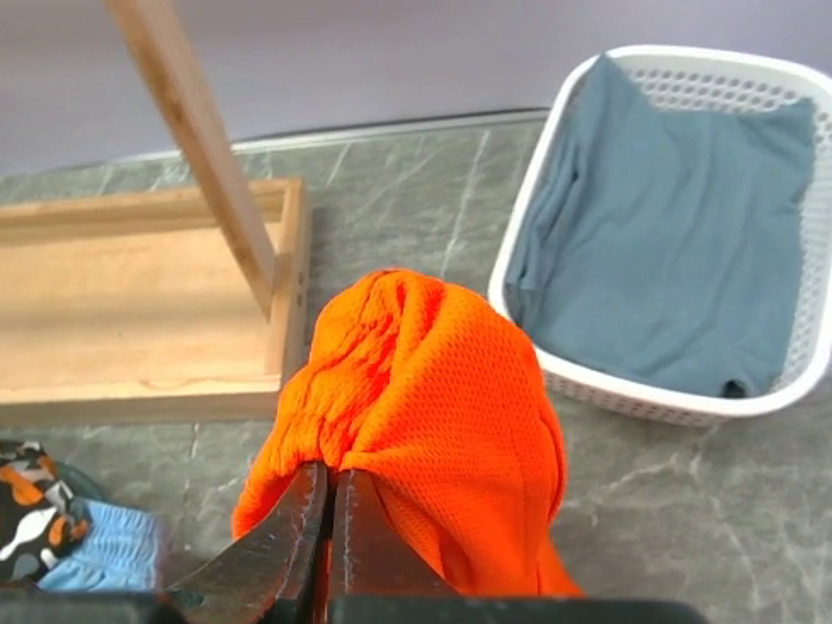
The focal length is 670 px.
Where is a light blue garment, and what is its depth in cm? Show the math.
Pixel: (657, 266)
Edges: (534, 200), (800, 258)
Apparent size = sqrt((800 - 534)^2 + (258 - 200)^2) = 272 px
True size ≈ 22.1 cm
Distance = focal length * true size / apparent size = 670 * 22.1 / 272 = 54.4 cm
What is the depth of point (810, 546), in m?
0.485
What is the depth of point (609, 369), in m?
0.518
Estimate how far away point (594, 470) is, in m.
0.535
